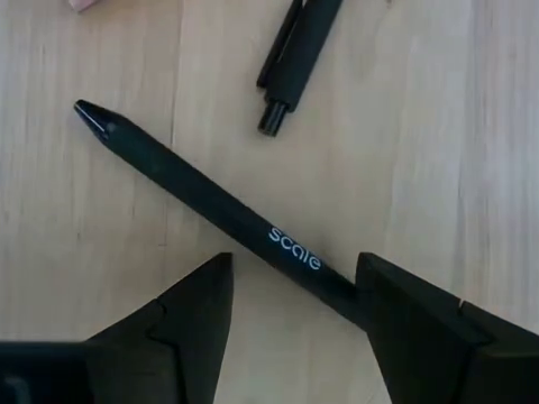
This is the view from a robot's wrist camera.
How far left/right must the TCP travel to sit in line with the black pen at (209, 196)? Left: 2.1 centimeters.
